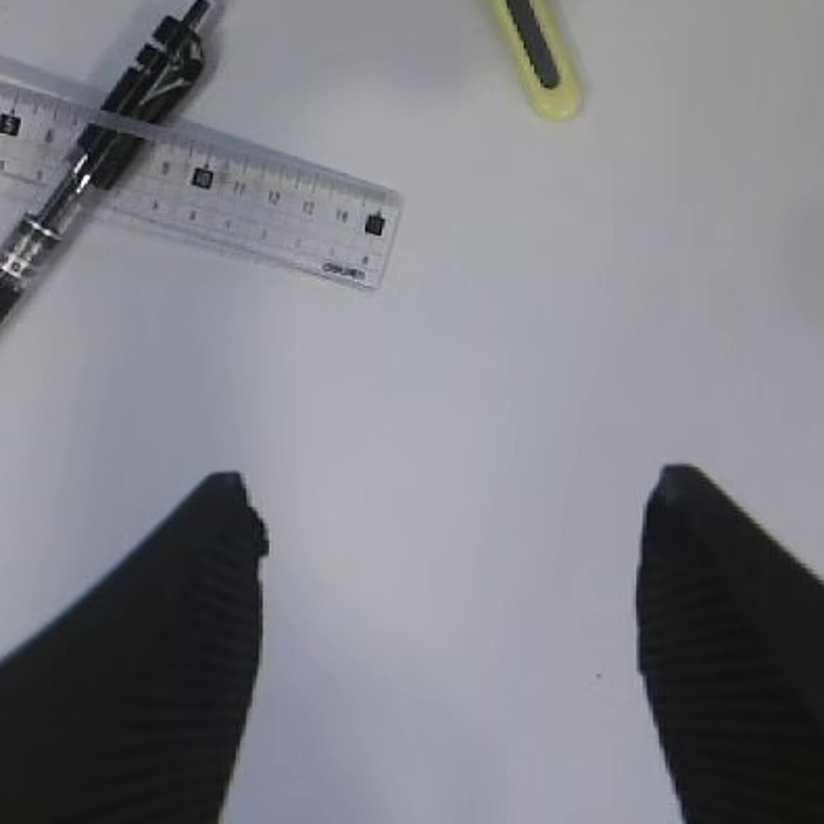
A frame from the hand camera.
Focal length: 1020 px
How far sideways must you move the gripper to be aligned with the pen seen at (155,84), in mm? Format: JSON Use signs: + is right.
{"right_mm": -75}
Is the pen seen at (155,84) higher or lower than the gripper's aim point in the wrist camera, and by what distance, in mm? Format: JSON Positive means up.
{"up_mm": 8}
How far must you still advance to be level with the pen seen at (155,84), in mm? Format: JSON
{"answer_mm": 177}
